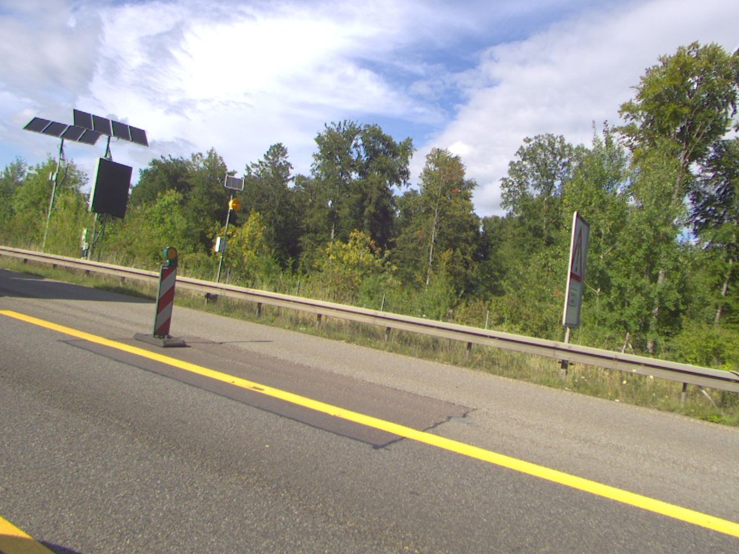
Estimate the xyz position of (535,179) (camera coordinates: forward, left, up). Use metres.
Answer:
(66.88, -20.30, 11.46)

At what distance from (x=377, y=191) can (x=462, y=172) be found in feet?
37.8

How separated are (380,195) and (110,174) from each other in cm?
5145

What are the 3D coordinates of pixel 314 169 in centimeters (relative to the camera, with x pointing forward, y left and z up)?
(7803, 768, 1454)

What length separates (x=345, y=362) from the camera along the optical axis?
940 cm

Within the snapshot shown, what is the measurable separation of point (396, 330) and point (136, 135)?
16.1 meters

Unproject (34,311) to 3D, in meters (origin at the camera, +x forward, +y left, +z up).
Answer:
(10.63, 6.26, -0.62)

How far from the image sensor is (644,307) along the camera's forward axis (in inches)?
793

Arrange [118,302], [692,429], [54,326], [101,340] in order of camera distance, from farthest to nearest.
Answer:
[118,302] → [54,326] → [101,340] → [692,429]

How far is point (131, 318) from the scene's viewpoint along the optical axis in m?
11.4

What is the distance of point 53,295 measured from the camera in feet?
45.6

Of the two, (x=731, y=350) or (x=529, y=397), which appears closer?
(x=529, y=397)

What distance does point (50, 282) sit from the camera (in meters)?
17.3

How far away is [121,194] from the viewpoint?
22656 millimetres

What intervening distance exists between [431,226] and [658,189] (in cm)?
4614

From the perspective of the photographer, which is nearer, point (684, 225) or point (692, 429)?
point (692, 429)

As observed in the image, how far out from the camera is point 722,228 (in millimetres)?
53567

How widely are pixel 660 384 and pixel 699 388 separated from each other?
682mm

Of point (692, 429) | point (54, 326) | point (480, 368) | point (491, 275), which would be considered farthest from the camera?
point (491, 275)

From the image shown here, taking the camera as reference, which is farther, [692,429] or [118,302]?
[118,302]

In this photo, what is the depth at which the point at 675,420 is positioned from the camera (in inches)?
311

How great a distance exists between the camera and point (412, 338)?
12718mm

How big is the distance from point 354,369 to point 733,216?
192ft
